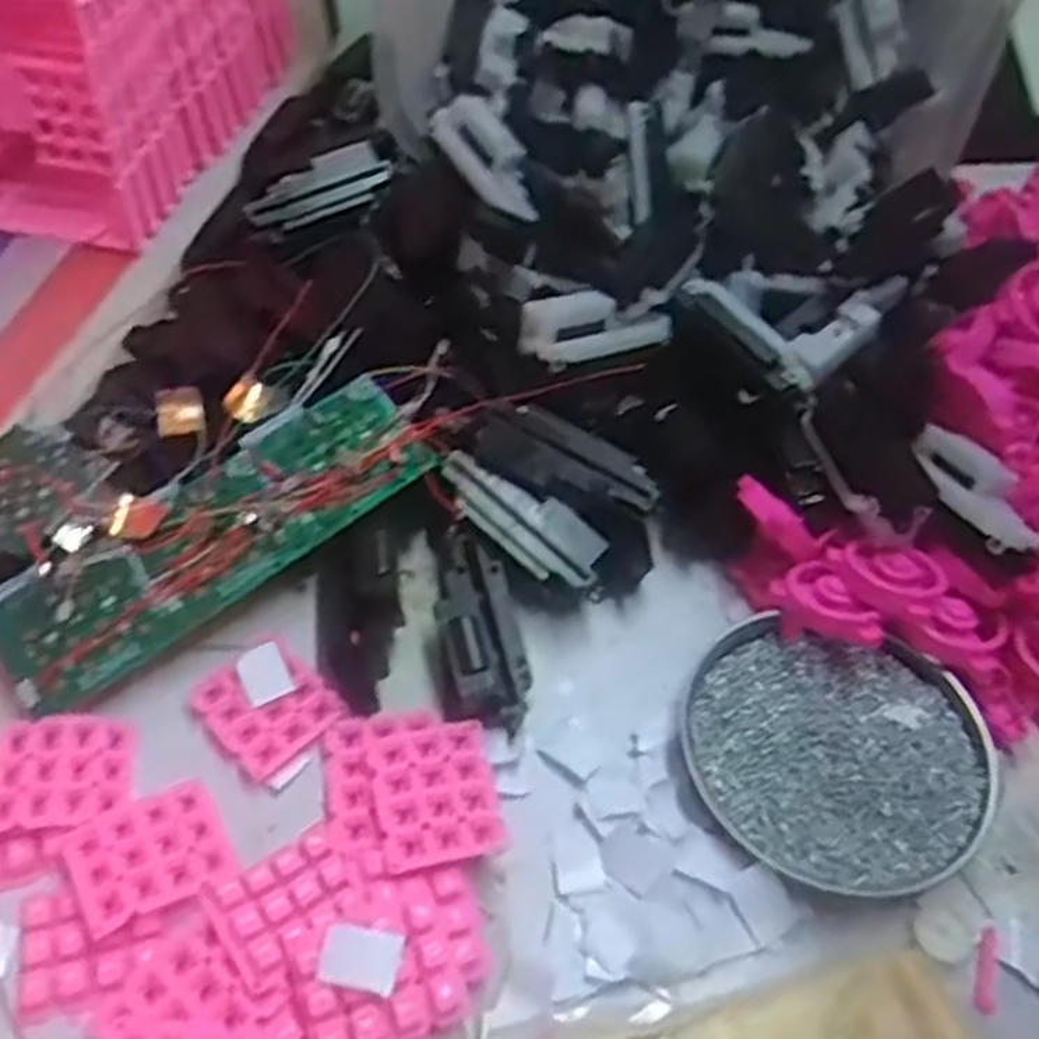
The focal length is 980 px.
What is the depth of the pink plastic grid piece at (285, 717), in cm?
45.2
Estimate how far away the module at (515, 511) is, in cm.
48.8
